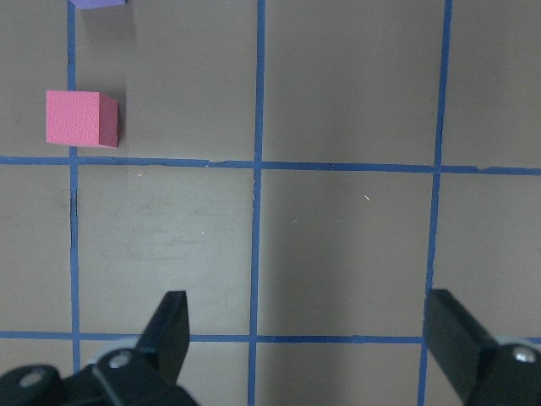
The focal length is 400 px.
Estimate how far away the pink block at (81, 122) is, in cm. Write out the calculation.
True size ≈ 6.1 cm
Endpoints: (81, 145), (82, 91)
Apparent size = √((82 - 81)² + (145 - 91)²) = 54 px
Distance = focal length × true size / apparent size = 400 × 6.1 / 54 = 45.2 cm
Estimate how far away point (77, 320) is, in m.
0.533
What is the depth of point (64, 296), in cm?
52.9
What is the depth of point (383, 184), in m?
0.529
